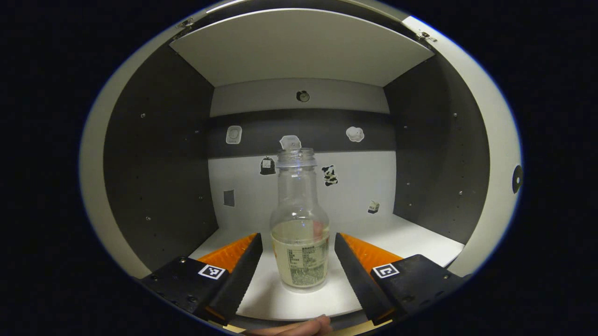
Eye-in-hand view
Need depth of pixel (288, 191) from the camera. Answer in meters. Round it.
roughly 0.13 meters

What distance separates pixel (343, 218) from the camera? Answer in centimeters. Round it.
roughly 34 centimeters

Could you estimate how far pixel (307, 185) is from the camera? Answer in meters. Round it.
roughly 0.13 meters

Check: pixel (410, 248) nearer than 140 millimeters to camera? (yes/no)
no

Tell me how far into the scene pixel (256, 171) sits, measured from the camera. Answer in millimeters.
roughly 318 millimeters

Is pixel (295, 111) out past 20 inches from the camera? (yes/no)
no

